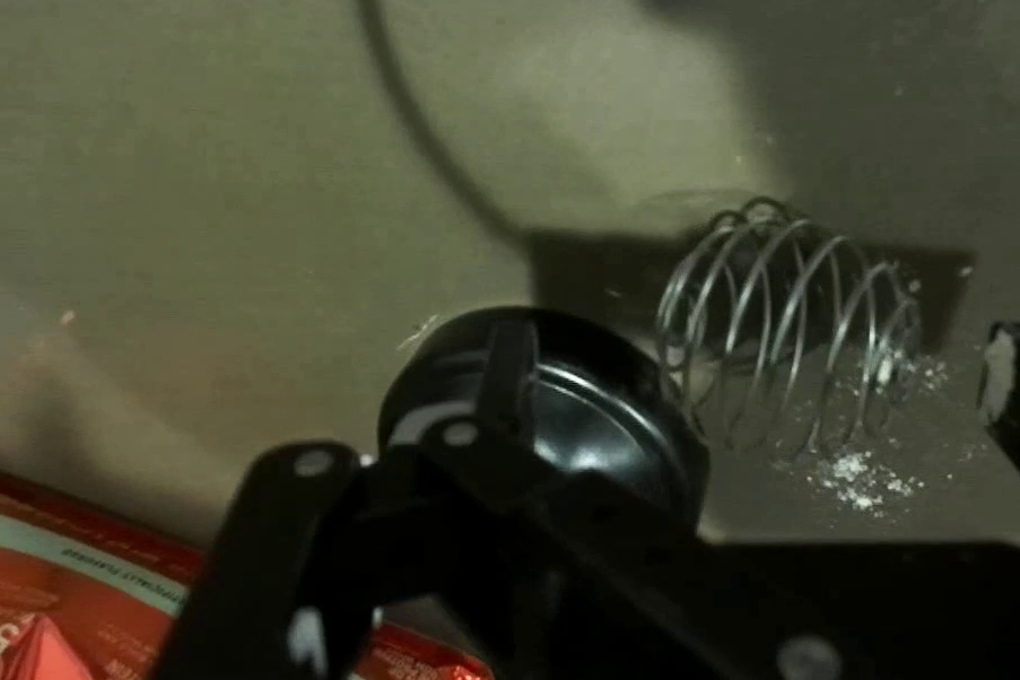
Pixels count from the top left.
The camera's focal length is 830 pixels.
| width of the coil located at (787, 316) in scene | 7 cm |
